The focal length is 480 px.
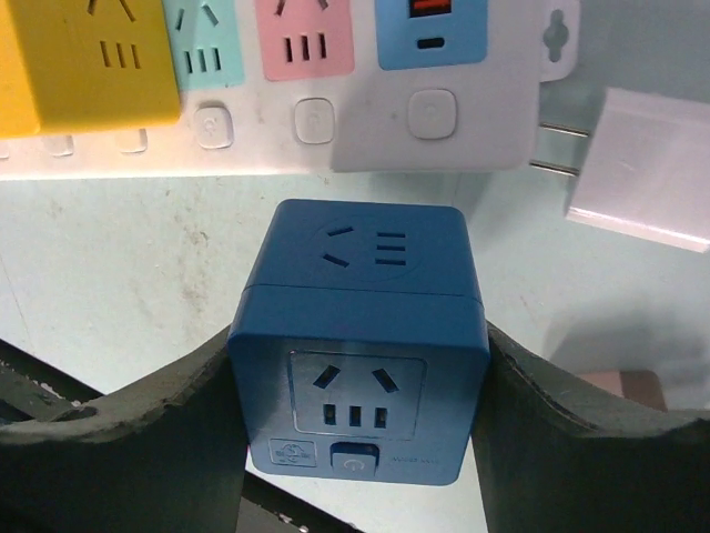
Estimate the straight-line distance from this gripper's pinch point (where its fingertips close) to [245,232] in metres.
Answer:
0.104

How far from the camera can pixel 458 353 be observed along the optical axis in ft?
0.327

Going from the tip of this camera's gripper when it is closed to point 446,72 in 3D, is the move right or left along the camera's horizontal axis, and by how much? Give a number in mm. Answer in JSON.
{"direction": "right", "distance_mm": 27}

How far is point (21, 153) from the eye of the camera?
223mm

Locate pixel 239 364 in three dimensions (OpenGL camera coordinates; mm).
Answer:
(-26, -22, -107)

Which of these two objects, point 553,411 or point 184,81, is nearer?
point 553,411

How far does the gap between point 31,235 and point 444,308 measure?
28.2cm

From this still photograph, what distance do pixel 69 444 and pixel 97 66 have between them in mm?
131

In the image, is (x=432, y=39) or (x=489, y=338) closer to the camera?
(x=489, y=338)

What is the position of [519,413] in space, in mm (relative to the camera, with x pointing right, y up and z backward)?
(31, -28, -89)

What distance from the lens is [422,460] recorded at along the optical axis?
0.124 metres

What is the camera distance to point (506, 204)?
0.183 meters

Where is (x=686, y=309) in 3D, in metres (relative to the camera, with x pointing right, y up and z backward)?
(0.122, -0.016, -0.173)

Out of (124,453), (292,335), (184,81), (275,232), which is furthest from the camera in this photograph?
(184,81)

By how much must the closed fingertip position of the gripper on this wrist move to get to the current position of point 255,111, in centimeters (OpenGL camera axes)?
(-3.7, 7.4, -2.5)

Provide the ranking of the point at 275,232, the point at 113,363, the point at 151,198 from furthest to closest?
1. the point at 113,363
2. the point at 151,198
3. the point at 275,232

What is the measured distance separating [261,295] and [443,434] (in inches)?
2.19

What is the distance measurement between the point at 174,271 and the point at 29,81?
14.0cm

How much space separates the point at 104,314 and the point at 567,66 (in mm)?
276

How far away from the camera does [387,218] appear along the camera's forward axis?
13.6cm

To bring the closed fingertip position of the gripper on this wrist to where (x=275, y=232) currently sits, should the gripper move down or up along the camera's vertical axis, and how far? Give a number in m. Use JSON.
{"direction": "up", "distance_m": 0.027}

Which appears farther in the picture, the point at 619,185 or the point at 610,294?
the point at 610,294

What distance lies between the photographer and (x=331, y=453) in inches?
4.86

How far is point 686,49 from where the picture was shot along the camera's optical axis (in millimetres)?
146

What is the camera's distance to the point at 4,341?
0.340 metres

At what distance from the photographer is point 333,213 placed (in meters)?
0.138

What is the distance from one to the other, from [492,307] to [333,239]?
0.099 m
